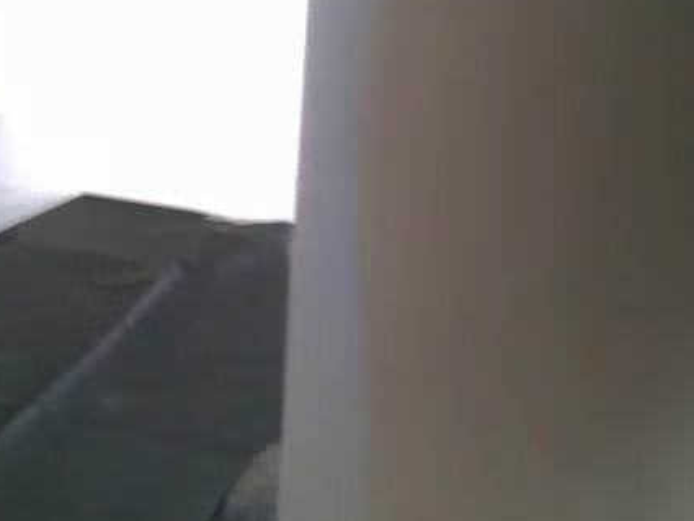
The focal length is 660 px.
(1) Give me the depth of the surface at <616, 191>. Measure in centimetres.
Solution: 6.3 centimetres.
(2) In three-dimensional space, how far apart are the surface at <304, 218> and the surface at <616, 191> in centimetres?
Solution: 3.4 centimetres.
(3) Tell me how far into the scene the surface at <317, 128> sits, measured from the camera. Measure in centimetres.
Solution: 7.2 centimetres.
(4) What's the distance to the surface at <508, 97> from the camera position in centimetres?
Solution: 6.2 centimetres.
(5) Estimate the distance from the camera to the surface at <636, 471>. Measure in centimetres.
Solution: 7.2 centimetres.
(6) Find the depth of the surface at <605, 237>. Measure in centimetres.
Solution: 6.5 centimetres.
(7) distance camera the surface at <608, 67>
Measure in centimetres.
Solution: 5.9 centimetres.
